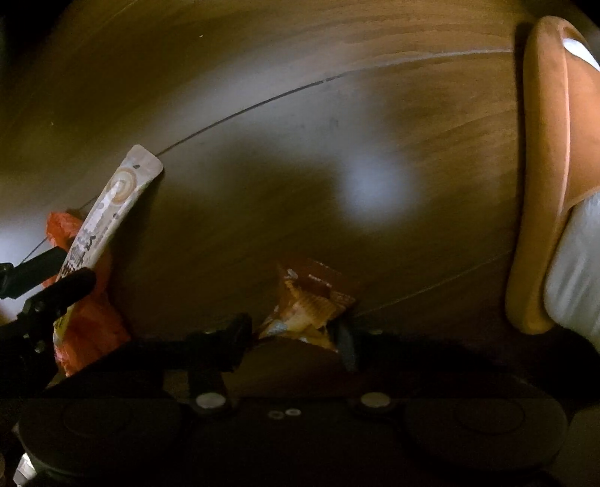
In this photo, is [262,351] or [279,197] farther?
[262,351]

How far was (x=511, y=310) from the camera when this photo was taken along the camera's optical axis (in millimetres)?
149

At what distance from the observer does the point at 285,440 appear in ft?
0.149

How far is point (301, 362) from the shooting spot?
0.187 m

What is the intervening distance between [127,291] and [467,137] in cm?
25.3

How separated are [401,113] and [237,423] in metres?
0.164

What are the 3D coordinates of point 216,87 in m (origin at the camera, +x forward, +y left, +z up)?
(0.138, 0.046, 0.099)

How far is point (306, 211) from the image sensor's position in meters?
0.157

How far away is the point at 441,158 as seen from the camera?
0.144m

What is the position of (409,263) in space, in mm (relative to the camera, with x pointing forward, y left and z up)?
(162, -70, -5)

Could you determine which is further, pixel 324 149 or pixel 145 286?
pixel 145 286

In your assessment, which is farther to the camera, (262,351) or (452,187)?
(262,351)

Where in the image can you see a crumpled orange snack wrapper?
[309,306]

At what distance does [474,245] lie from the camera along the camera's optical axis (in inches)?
6.17

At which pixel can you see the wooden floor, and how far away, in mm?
(300, 112), 141 mm

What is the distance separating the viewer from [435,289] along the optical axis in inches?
6.54

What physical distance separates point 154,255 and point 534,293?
24.9 centimetres

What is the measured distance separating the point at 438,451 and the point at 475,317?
0.560 feet

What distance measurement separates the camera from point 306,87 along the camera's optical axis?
137 millimetres
